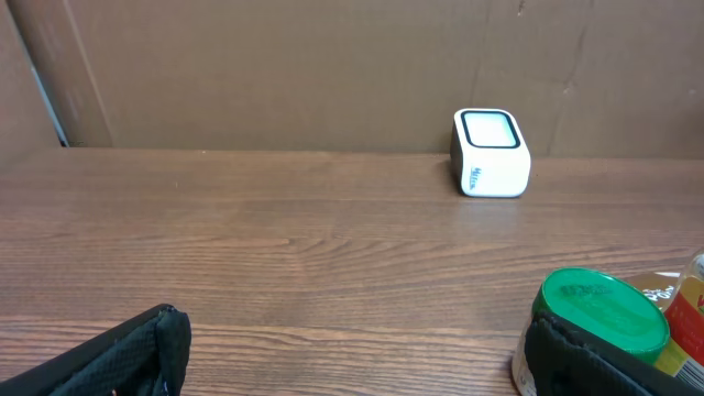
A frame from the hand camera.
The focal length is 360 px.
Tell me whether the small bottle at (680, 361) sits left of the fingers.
no
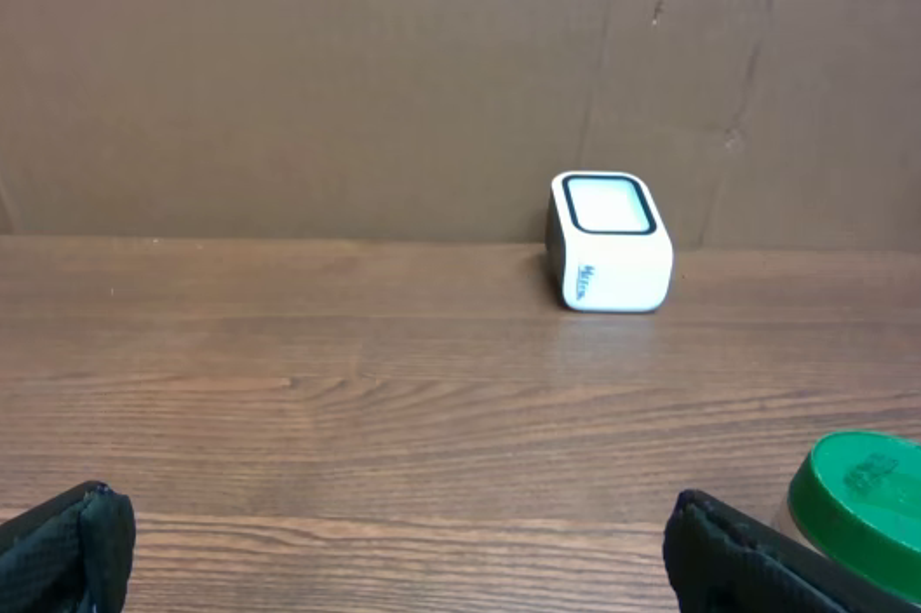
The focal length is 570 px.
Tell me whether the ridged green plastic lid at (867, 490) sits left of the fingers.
no
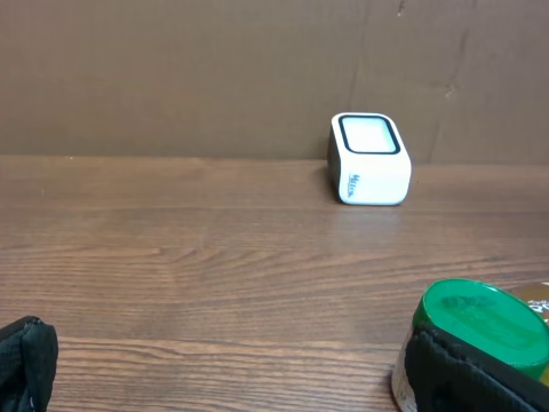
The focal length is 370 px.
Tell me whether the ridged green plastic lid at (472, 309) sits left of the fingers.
no
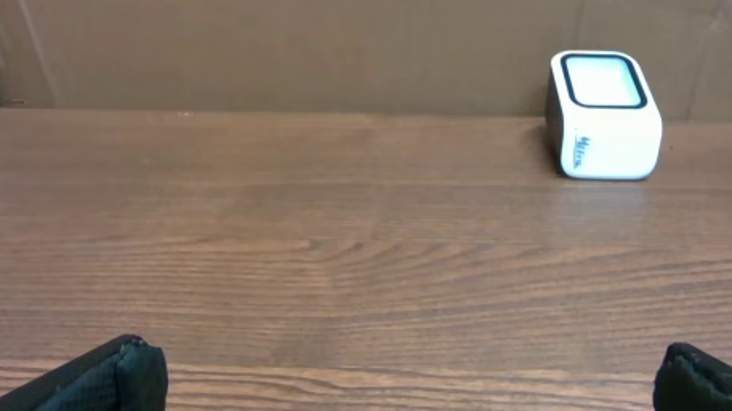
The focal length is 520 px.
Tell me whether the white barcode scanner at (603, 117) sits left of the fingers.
no
